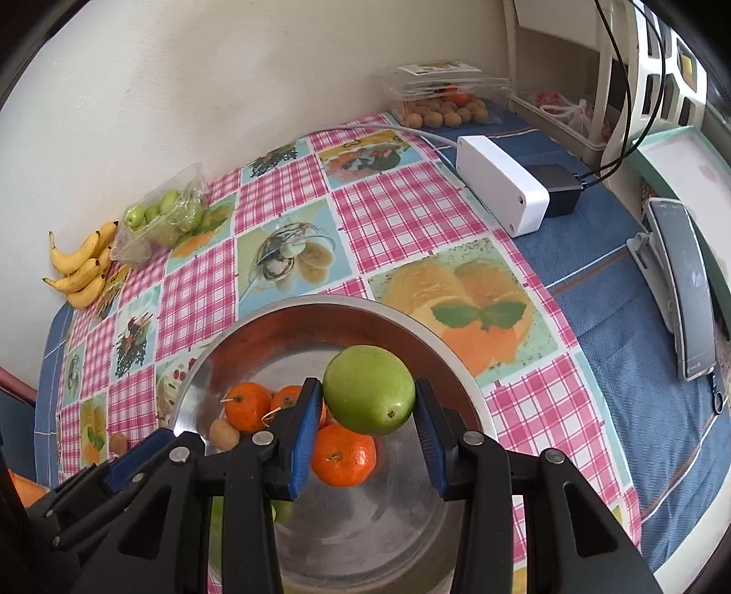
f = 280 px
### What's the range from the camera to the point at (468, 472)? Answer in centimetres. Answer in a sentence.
Along the camera's viewing axis, the point at (468, 472) is 6.7 cm out.

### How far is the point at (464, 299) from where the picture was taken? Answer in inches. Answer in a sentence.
From the viewpoint of this photo, the point at (464, 299) is 7.9 in away.

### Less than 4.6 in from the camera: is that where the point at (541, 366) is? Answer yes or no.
No

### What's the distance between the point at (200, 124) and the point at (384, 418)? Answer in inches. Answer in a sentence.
A string stretched from the point at (200, 124) to the point at (384, 418) would measure 19.2 in.

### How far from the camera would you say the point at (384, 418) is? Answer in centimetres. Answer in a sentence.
The camera sees the point at (384, 418) at a depth of 9.8 cm.

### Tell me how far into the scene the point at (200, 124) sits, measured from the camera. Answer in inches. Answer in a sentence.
The point at (200, 124) is at a depth of 12.4 in.

